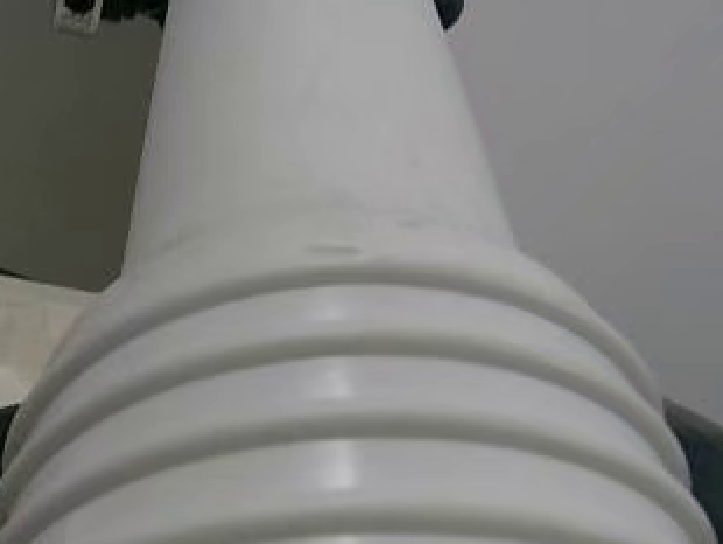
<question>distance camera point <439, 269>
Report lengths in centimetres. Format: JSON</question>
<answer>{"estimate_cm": 6.1}</answer>
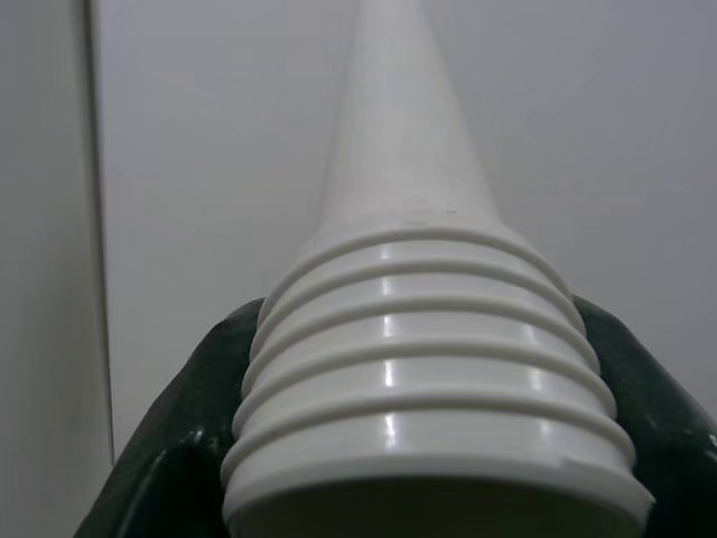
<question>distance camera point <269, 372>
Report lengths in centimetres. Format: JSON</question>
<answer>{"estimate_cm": 5.9}</answer>
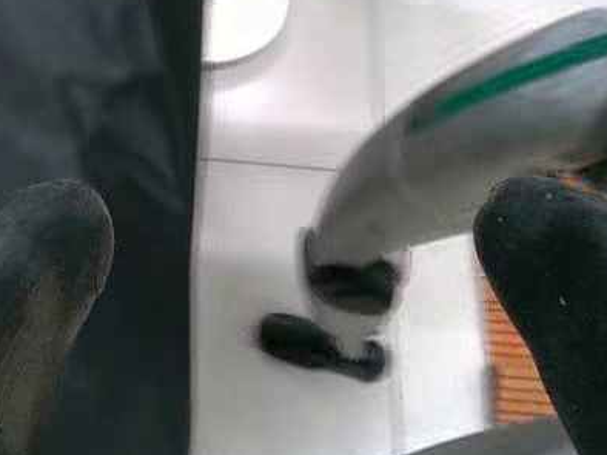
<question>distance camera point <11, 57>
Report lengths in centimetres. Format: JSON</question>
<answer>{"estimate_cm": 20.8}</answer>
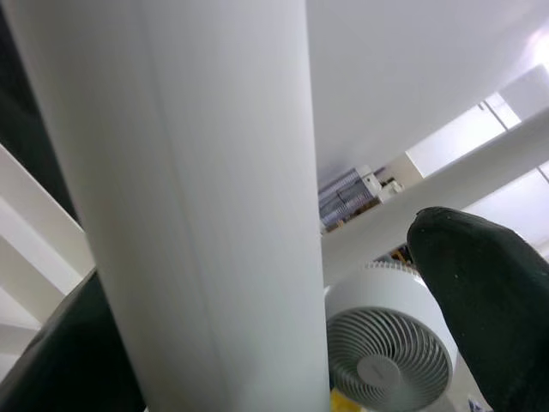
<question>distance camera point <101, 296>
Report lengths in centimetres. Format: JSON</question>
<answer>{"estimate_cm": 6.5}</answer>
